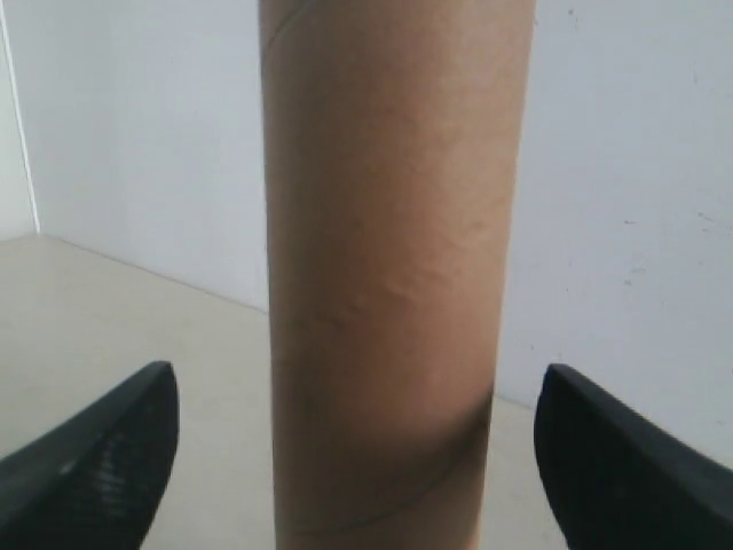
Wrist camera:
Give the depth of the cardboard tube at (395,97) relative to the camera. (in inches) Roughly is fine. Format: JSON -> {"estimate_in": 3}
